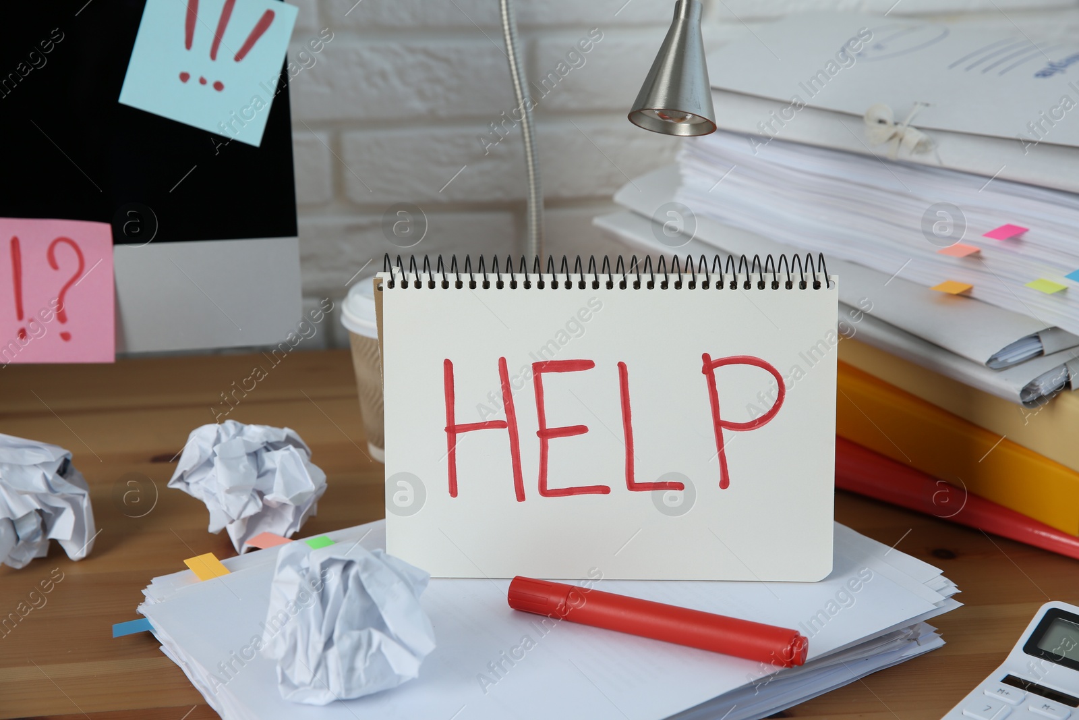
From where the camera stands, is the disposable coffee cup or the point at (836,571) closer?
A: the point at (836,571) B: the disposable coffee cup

A

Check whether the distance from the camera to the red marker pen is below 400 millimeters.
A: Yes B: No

B

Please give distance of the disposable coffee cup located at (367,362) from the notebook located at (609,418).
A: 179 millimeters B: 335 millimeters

A

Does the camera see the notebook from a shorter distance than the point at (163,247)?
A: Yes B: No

A

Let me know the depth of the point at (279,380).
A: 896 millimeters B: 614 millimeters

A

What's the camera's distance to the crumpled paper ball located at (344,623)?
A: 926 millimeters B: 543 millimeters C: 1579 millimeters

B

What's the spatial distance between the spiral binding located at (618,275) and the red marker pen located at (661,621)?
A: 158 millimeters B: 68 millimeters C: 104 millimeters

A

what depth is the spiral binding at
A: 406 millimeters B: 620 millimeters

B

